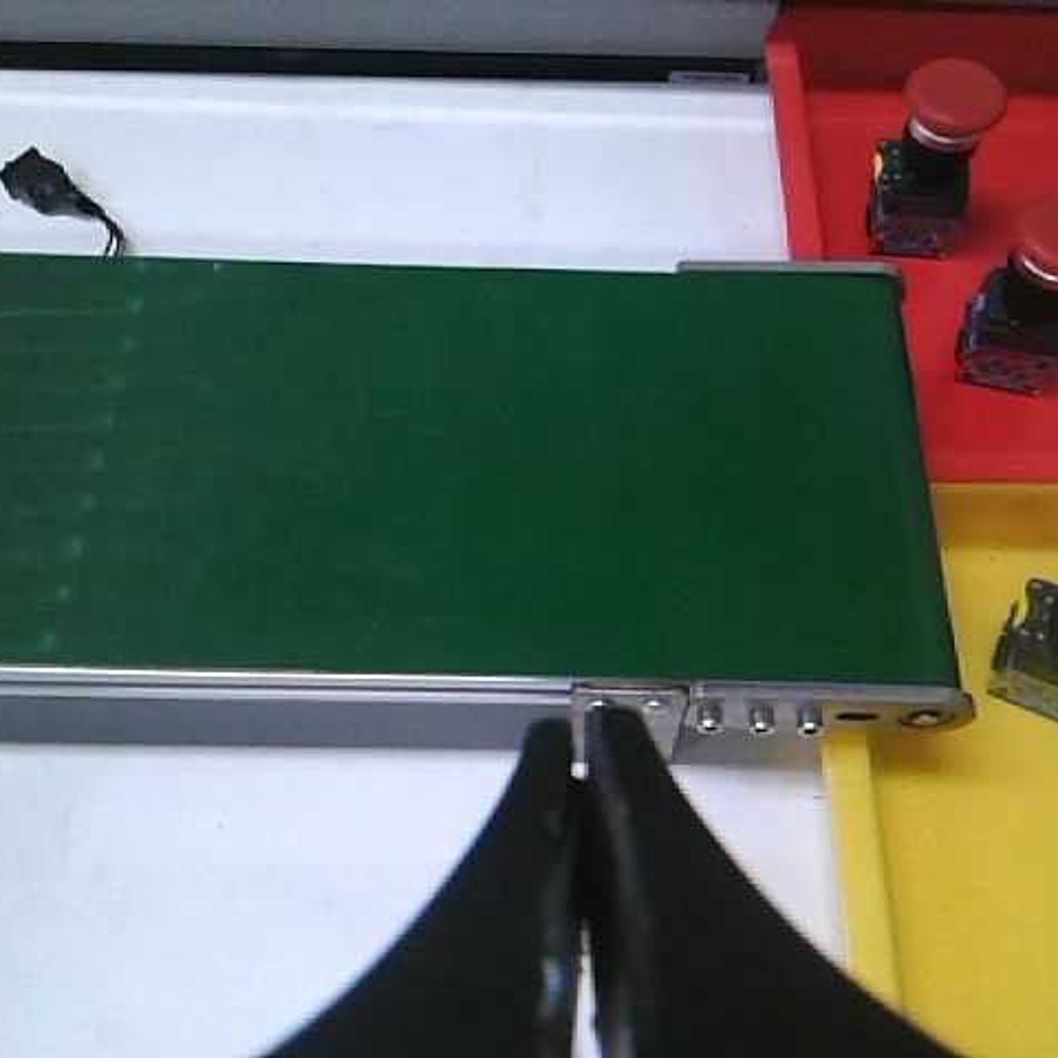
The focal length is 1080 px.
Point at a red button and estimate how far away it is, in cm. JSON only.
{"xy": [953, 93], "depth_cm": 40.1}
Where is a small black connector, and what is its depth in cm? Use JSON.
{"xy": [38, 181], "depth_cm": 46.3}
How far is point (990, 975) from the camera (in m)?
0.324
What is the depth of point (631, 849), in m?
0.085
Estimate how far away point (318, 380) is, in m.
0.349
